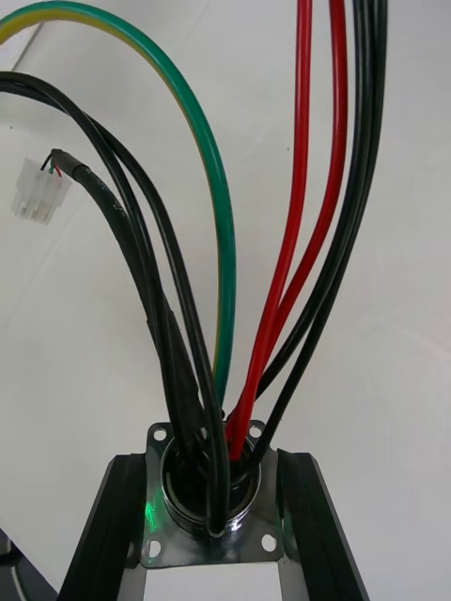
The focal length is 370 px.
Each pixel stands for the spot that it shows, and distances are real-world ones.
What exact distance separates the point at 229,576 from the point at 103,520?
0.670 ft

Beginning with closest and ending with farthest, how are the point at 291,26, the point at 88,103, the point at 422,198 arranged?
the point at 422,198 < the point at 291,26 < the point at 88,103

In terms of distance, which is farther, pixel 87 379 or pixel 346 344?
pixel 87 379

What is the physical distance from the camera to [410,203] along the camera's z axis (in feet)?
0.749

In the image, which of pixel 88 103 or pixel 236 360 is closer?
pixel 236 360

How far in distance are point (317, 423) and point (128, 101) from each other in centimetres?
27.2

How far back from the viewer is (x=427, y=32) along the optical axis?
0.779 feet

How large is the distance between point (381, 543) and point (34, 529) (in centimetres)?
24.2

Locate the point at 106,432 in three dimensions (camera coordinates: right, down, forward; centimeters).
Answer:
(-8.3, 9.6, 26.4)

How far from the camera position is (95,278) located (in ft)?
0.912

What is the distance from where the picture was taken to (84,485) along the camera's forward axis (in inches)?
10.41

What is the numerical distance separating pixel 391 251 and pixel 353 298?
3.7 centimetres

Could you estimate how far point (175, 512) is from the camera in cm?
9.1

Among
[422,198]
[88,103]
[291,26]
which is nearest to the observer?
[422,198]

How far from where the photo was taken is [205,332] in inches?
9.92

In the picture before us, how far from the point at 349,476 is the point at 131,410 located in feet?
0.491

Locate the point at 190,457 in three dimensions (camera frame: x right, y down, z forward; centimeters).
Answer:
(-0.8, 4.0, 9.1)

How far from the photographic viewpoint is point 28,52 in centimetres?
31.5

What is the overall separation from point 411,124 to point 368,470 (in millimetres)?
217

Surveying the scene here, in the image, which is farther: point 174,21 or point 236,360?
point 174,21

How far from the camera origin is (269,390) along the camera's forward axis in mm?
236

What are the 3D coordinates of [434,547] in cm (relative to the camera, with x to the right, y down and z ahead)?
(11.9, 14.0, 20.4)

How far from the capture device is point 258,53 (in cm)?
26.4
